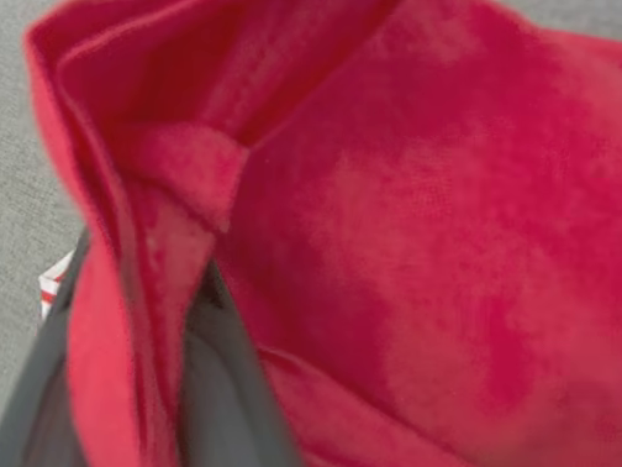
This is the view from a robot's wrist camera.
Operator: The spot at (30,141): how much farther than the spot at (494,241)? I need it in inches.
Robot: 3.1
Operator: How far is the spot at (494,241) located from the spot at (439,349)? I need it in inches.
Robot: 1.1
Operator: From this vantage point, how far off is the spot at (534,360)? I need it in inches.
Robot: 5.8
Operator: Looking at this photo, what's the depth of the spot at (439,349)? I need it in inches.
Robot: 5.8
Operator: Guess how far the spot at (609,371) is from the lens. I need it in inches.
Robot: 5.7
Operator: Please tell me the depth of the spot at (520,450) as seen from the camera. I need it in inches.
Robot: 5.7
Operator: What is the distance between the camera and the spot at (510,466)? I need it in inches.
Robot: 5.7
